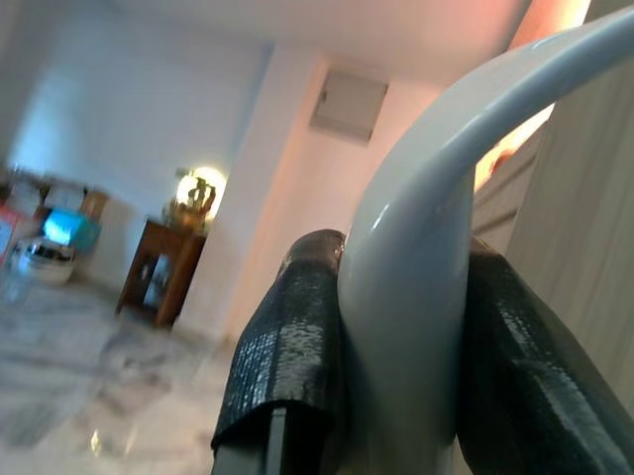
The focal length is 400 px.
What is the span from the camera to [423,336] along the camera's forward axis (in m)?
0.061

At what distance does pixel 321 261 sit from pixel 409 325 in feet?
0.061

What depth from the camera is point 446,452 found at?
6.9cm

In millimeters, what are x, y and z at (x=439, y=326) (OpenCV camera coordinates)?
(19, 15, 62)

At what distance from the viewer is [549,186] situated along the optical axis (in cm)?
81.6

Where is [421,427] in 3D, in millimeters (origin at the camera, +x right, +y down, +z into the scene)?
(17, 32, 65)

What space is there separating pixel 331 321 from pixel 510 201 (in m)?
0.985

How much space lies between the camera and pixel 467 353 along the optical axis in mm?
63

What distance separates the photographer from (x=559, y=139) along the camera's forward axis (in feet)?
2.652

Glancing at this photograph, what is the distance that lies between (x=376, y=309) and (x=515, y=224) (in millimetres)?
900

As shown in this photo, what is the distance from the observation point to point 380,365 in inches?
2.45

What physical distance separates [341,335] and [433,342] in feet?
0.047

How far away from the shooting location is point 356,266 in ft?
0.199

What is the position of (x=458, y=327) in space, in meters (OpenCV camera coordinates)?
(0.022, 0.015, 0.063)

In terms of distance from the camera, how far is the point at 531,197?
0.841 meters

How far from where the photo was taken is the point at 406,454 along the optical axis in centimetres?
6.7
